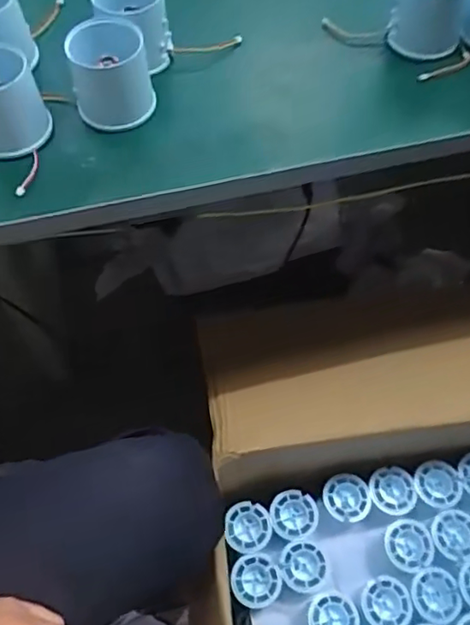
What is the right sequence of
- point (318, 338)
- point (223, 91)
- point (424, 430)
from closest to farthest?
point (223, 91) → point (424, 430) → point (318, 338)

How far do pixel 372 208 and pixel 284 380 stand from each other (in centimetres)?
70.6

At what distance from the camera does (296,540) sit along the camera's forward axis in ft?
2.188

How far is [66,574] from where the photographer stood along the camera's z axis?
1.367 feet

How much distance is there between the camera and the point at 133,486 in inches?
18.36

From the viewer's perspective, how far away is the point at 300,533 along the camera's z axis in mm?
672

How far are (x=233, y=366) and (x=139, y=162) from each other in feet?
1.046

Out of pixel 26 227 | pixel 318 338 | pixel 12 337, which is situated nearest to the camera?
pixel 26 227

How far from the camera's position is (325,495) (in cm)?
69.4

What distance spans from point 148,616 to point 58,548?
565 millimetres

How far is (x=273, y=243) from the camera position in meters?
1.227

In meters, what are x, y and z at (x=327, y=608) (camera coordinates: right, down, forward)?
(0.101, 0.324, 0.635)

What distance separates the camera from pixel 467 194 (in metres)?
1.180

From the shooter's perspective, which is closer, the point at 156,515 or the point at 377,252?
the point at 156,515

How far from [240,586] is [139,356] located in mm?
521

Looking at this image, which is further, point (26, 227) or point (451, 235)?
point (451, 235)

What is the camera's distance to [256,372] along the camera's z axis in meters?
0.665

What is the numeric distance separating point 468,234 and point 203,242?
55.2 cm

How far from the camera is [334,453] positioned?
0.648m

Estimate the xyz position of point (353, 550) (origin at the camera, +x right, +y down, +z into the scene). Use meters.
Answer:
(0.144, 0.290, 0.709)

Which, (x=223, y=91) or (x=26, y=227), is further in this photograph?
(x=223, y=91)

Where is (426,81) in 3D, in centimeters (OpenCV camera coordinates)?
(14.4, -17.4, 44.3)

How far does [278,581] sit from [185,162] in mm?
471
